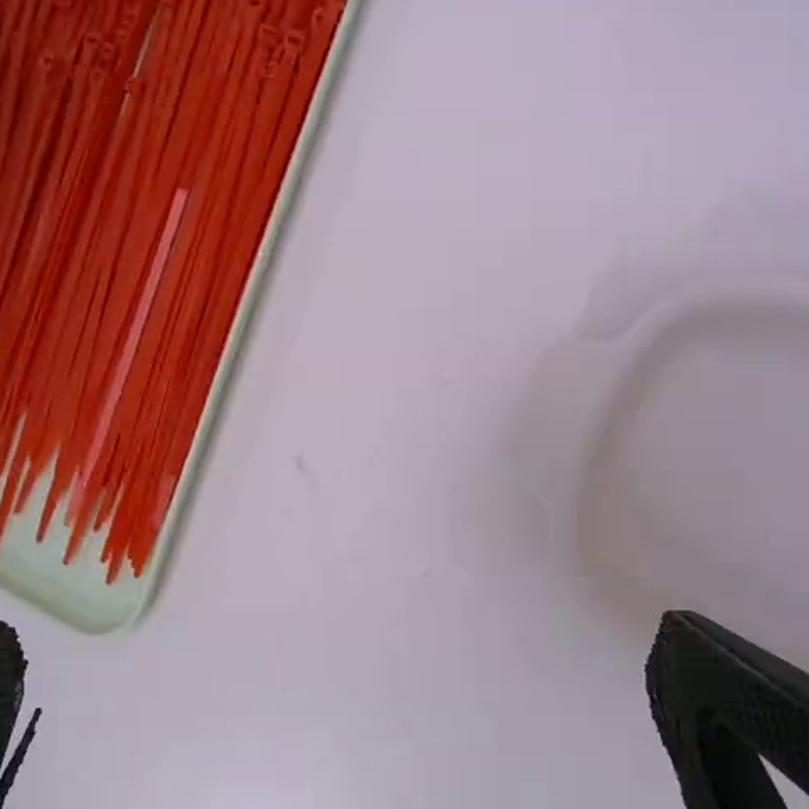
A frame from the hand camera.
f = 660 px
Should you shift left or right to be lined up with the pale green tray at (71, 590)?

left

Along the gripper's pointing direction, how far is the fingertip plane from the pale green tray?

approx. 20.0 cm

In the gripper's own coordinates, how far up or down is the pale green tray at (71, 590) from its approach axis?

down: 16.3 cm

